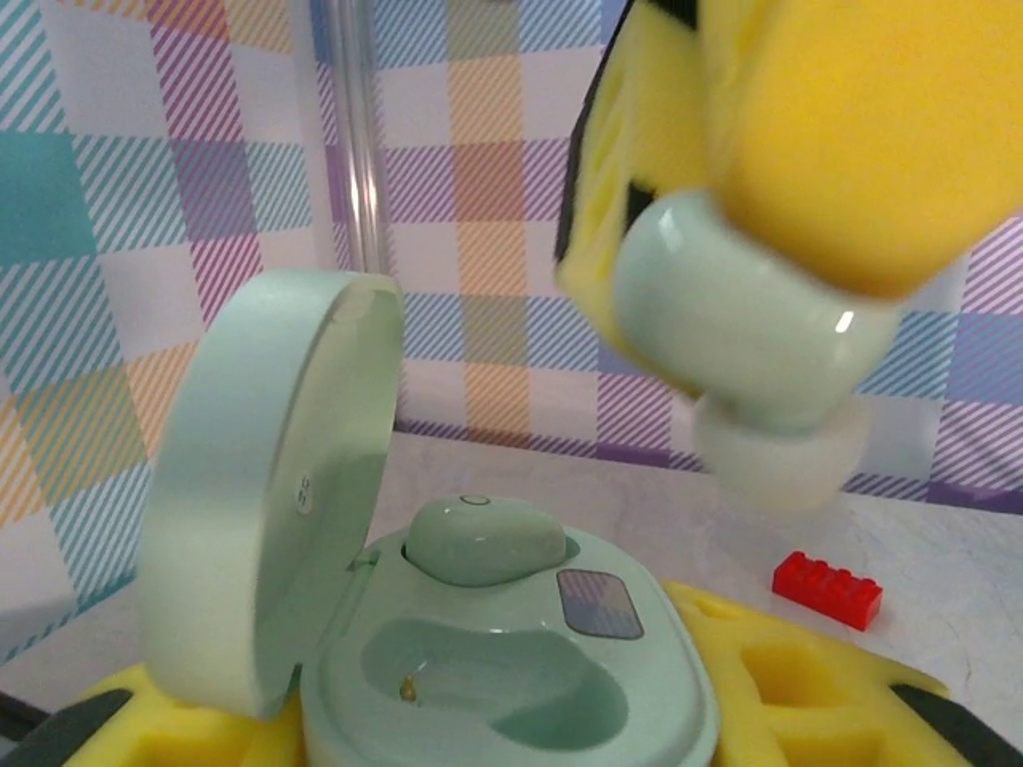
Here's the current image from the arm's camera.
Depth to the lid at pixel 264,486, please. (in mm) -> It's roughly 46 millimetres from the lens.
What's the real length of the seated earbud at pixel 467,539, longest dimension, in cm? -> About 2.1 centimetres, I think.
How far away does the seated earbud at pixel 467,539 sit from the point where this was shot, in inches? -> It's about 3.1 inches away.
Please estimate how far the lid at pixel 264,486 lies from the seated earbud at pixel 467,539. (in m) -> I get 0.038 metres.
